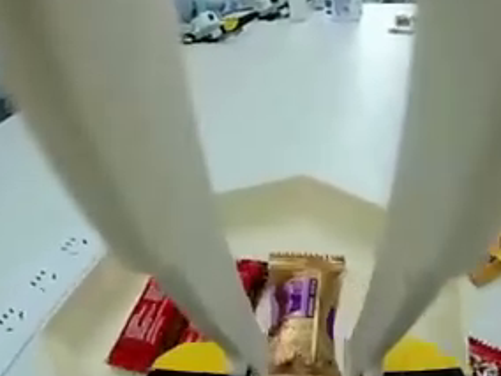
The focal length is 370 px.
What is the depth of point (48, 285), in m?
0.209
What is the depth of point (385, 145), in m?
0.352
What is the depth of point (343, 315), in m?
0.183
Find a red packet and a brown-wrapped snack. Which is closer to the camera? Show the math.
Red packet: at (491, 366), depth ≈ 13.2 cm
Brown-wrapped snack: at (306, 279), depth ≈ 18.2 cm
Depths: 13.2 < 18.2
Closer: red packet
